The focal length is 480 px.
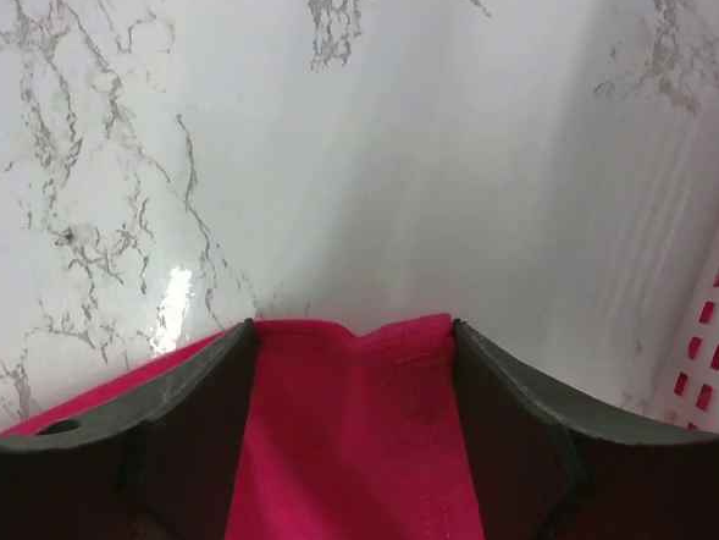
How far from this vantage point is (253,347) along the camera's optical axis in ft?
0.458

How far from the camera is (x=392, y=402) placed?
149mm

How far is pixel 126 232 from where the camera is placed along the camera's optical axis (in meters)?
0.153

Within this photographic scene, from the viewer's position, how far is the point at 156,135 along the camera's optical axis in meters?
0.151

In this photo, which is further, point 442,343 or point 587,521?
point 442,343

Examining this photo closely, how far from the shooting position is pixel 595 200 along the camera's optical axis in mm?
150

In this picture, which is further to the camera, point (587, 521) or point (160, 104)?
point (160, 104)

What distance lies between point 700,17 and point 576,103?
0.148 feet

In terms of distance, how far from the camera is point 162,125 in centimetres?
15.1

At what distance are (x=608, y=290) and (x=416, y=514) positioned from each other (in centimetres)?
9.4

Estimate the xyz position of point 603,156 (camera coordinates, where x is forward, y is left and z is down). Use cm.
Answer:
(14.9, -7.7, -3.5)

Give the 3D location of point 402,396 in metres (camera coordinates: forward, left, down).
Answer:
(0.149, -0.013, 0.040)

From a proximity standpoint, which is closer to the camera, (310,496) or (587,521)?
(587,521)

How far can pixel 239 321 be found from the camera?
154 millimetres

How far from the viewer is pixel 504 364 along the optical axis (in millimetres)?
107

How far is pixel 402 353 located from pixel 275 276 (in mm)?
47

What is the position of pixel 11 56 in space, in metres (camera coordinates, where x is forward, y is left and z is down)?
(0.150, 0.111, -0.068)

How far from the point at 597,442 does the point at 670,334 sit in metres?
0.118

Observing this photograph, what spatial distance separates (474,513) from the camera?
152 mm

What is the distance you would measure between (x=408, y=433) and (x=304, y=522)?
1.72 inches
